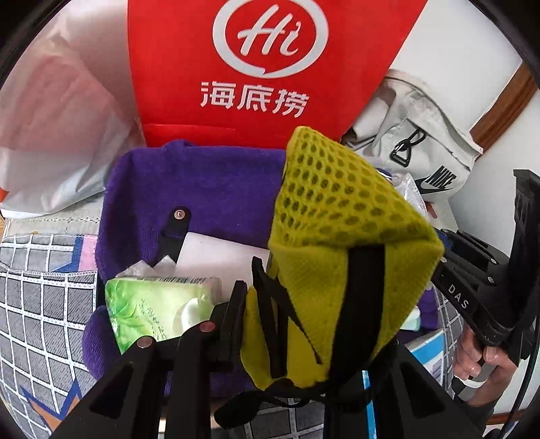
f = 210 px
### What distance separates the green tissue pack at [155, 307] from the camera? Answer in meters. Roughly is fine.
0.10 meters

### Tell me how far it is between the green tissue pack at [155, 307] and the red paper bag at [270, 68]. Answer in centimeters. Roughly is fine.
19 centimeters

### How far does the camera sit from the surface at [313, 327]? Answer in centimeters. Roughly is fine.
6 centimeters

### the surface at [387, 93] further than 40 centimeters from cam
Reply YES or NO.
NO

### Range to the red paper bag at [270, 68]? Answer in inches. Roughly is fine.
5 inches

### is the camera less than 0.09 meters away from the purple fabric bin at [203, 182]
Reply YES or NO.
NO

